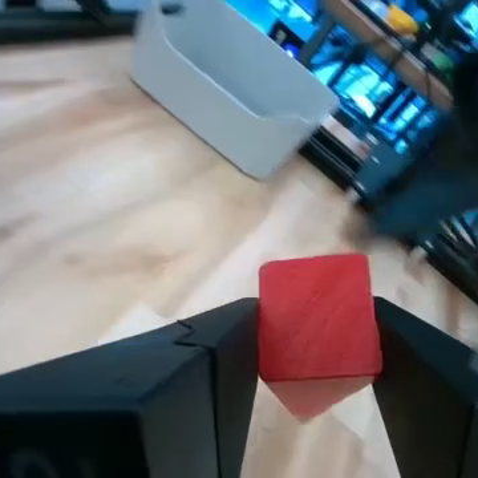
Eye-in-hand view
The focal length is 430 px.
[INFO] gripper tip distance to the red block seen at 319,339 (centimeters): 1.6
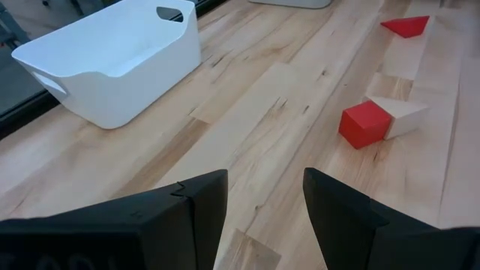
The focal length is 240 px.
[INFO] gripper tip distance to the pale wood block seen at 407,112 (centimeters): 18.3
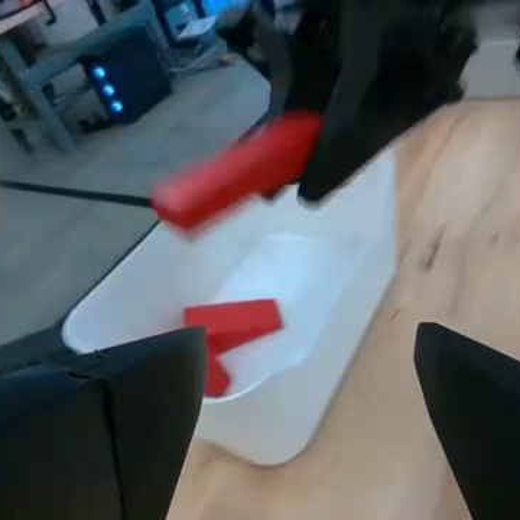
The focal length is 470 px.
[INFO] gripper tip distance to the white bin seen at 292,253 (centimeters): 27.0
